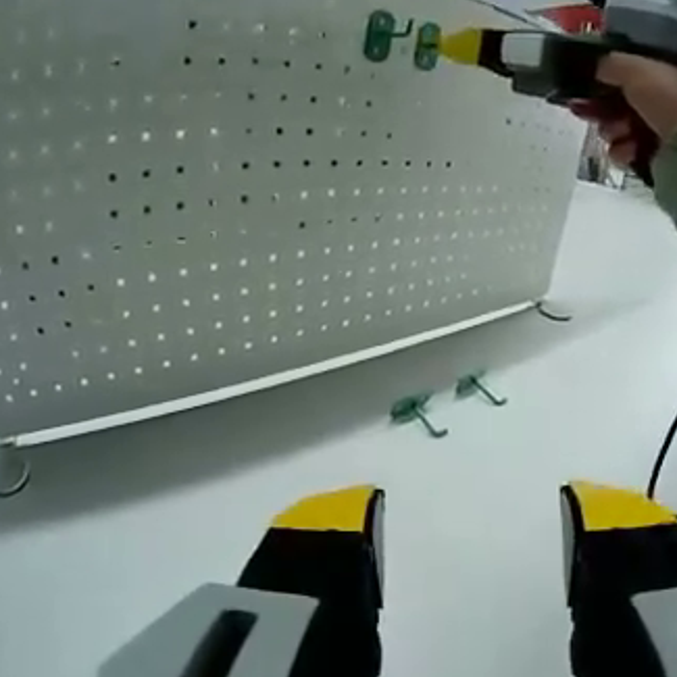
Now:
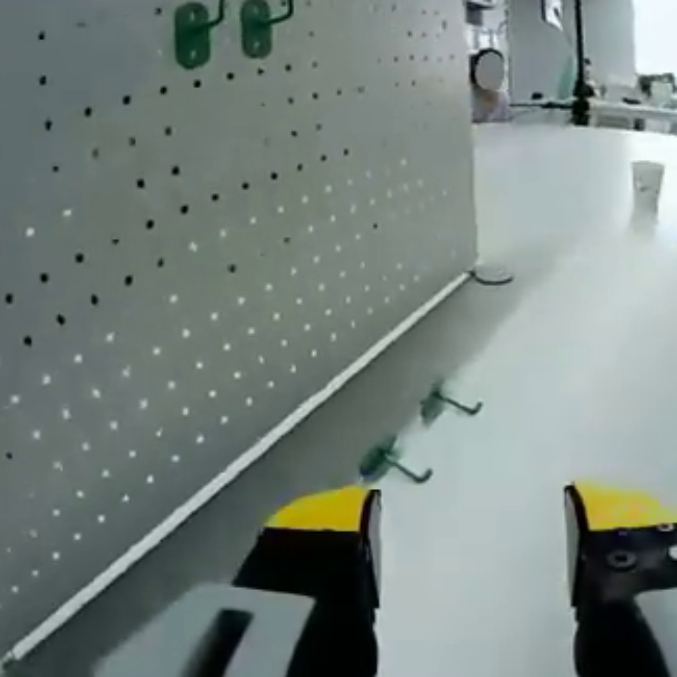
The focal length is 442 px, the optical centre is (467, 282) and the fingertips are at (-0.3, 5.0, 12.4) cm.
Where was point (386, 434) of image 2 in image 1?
[422, 392]
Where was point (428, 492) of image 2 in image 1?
[442, 447]
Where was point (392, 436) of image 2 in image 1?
[427, 395]
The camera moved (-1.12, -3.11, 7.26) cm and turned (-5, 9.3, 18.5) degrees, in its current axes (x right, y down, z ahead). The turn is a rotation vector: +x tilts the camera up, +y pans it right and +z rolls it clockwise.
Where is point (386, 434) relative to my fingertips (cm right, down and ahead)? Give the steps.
Match in image 1: (422, 392)
Lens distortion: small
With the camera's turn undone = (422, 392) rotated by (5, -9.3, -18.5) degrees = (382, 375)
Parallax in y = 375 - 434 = -59 px
Pixels from centre = 375 - 282 = 93 px
Depth = (focal length * move down - pixels from centre * move ahead) / parallax = (442 * (-3.11) - 93 * 7.26) / (-59) = (-1374.62 - 675.18) / (-59) = -2049.8 / (-59) = 34.7 cm
Right of the camera ≈ -6.7 cm
Down from the camera ≈ 12.5 cm
Offset = (right, down, depth) - fingertips = (-6.7, 12.5, 34.7) - (-0.3, 5.0, 12.4) = (-6.4, 7.5, 22.3) cm
Would closing now pinch that exact spot? no
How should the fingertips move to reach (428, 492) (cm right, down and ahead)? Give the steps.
Match in image 1: (442, 447)
Lens distortion: too large to triangulate
Estimated depth ≈ 28.5 cm
Right of the camera ≈ -2.8 cm
Down from the camera ≈ 14.8 cm
Offset = (right, down, depth) - fingertips = (-2.8, 14.8, 28.5) - (-0.3, 5.0, 12.4) = (-2.5, 9.8, 16.1) cm
Would closing now pinch that exact spot? no
